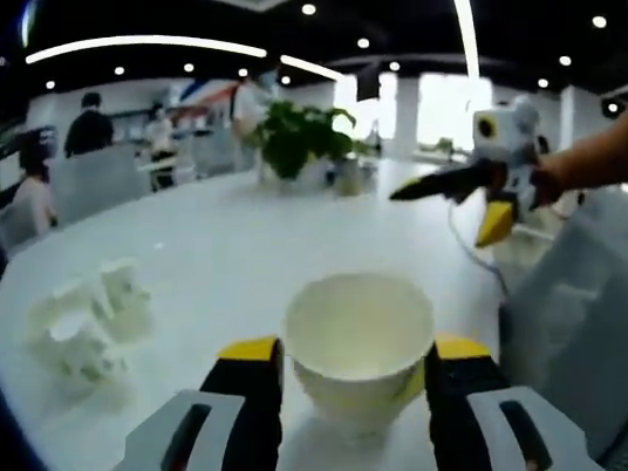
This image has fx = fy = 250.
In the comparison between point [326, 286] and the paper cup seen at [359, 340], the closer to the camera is the paper cup seen at [359, 340].
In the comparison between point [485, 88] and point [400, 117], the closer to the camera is point [485, 88].
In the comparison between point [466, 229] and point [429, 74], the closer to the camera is point [466, 229].
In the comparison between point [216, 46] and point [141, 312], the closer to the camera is point [141, 312].
